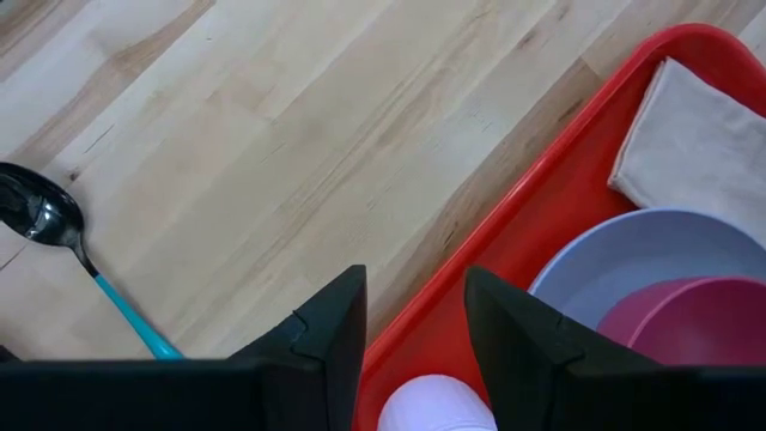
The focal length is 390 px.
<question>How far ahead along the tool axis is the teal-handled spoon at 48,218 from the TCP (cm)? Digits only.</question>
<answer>14.1</answer>
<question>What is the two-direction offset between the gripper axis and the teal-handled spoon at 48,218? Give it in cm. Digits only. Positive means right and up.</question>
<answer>[-23.4, -3.1]</answer>
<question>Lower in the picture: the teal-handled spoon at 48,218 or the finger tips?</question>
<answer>the finger tips</answer>
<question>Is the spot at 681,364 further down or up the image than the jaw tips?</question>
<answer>down</answer>
